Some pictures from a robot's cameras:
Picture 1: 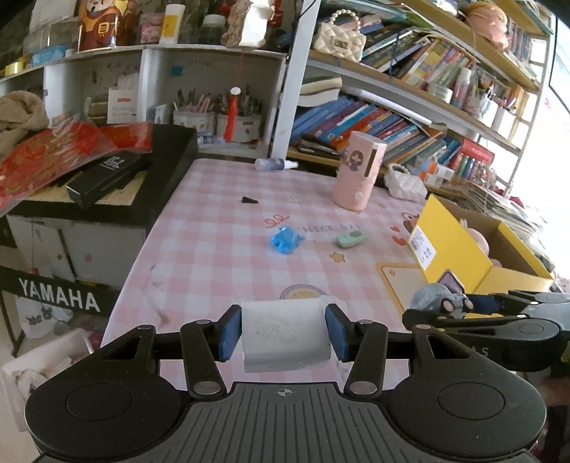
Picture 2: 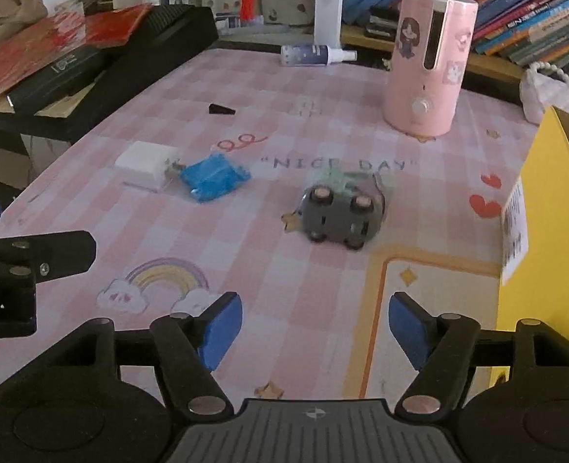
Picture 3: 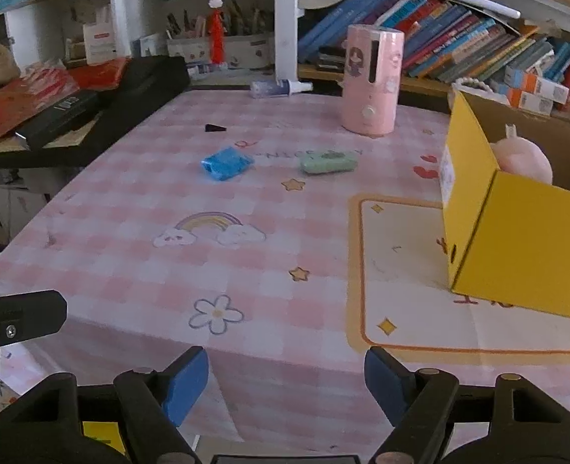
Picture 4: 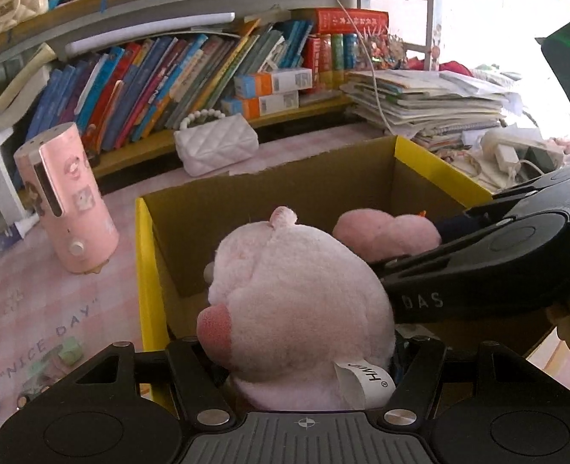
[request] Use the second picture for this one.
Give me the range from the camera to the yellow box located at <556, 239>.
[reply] Depth: 0.161 meters.
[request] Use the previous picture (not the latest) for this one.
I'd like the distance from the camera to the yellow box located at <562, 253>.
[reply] I'd say 0.231 meters.
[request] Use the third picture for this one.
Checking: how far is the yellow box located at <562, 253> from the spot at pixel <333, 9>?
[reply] Estimated: 0.660 meters.
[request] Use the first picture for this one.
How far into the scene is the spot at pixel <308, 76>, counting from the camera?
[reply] 0.741 meters.
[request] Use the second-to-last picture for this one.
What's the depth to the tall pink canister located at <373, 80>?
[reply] I'd estimate 0.487 meters.
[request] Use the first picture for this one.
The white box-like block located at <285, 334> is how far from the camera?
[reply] Around 0.125 meters.
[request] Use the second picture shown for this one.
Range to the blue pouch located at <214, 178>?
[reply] Estimated at 0.304 meters.
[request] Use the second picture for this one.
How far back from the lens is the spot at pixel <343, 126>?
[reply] Maybe 0.396 meters.
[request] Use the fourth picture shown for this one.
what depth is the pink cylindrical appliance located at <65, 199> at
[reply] Estimated at 0.278 meters.
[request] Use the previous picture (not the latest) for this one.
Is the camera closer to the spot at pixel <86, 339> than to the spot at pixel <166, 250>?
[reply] yes
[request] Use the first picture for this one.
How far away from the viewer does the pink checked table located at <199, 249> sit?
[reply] I'd say 0.365 meters.
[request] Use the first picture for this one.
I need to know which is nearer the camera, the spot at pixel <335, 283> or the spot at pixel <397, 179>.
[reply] That would be the spot at pixel <335, 283>.
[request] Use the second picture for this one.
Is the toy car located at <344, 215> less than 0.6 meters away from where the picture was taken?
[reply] yes
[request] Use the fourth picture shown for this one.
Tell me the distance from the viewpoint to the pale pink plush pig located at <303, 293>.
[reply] Roughly 0.099 meters.
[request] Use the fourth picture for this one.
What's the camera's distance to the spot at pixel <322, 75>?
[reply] I'd say 0.648 meters.
